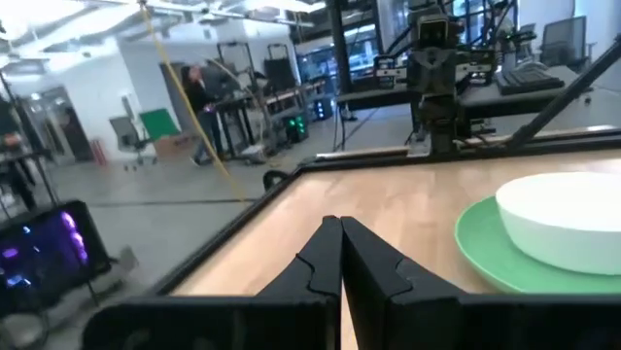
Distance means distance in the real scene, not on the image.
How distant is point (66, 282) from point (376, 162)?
212.8 centimetres

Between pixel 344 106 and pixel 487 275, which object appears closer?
pixel 487 275

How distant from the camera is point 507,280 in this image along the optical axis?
322 millimetres

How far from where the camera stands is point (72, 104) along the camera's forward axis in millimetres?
5165

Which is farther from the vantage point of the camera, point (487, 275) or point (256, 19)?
point (256, 19)

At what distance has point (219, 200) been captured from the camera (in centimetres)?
342.5

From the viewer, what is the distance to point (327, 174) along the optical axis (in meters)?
0.834

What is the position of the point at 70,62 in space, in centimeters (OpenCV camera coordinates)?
(-388.5, -181.7, 509.0)

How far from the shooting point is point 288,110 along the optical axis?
5.240 meters

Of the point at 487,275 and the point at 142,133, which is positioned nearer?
the point at 487,275

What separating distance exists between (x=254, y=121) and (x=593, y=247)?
4887mm

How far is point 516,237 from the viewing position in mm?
346

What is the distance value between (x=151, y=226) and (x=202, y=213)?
0.519 meters

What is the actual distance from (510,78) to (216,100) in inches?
157.78

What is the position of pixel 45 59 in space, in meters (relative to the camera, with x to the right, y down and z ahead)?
(-4.174, -1.812, 4.955)

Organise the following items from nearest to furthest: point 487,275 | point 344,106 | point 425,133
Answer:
point 487,275 < point 425,133 < point 344,106

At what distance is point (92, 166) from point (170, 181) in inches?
71.16

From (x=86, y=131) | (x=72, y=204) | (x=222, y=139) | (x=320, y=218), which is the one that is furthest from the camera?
(x=86, y=131)

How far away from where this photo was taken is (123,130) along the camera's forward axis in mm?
5445

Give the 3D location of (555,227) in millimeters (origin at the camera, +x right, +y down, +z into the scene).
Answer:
(234, 50, 295)

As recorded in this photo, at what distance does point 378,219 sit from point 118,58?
6.177 m

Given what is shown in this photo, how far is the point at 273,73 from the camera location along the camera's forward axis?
17.097ft

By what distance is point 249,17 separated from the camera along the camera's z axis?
17.115 ft
